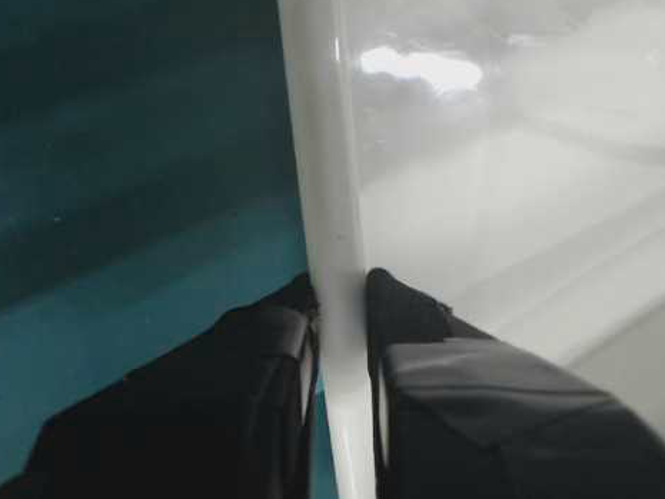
Question: What's the depth to the surface at (245, 146)?
Answer: 6.7 inches.

Question: Is the surface at (206, 272) further back in the scene than the surface at (122, 3)?
Answer: Yes.

Question: What's the camera's distance to the surface at (5, 441)?
Answer: 6.5 inches.

